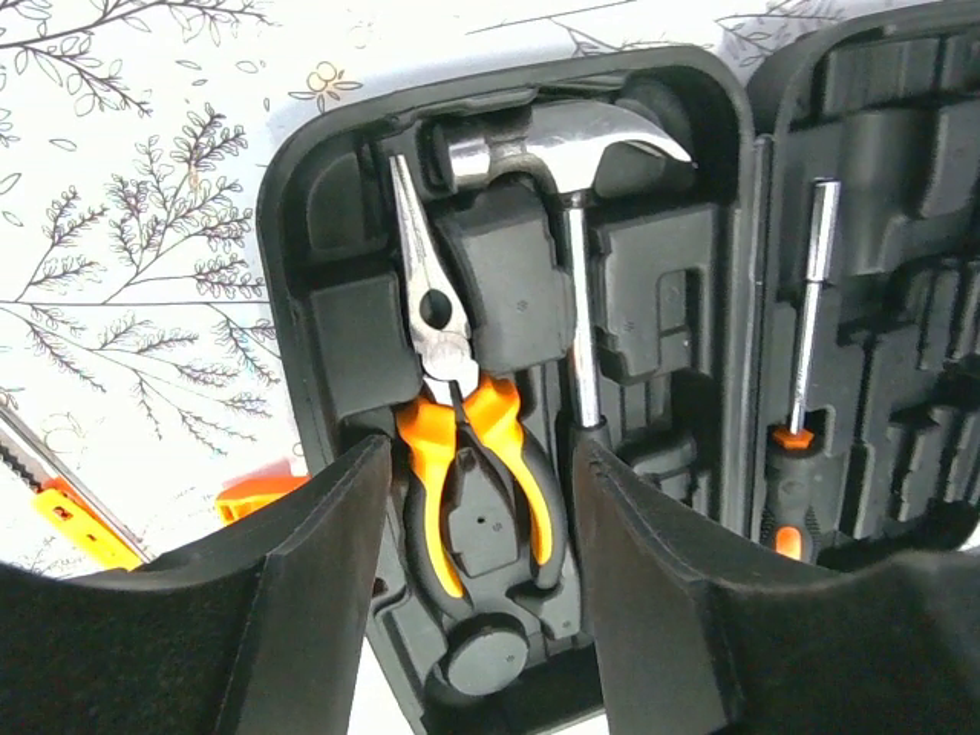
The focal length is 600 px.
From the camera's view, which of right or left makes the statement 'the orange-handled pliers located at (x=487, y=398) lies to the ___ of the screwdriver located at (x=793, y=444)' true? Left.
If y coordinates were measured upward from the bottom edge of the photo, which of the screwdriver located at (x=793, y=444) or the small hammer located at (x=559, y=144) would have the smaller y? The screwdriver.
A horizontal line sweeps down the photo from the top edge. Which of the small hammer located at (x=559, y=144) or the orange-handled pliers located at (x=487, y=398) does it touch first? The small hammer.
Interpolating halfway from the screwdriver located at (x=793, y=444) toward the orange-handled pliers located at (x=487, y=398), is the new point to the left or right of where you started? Left.
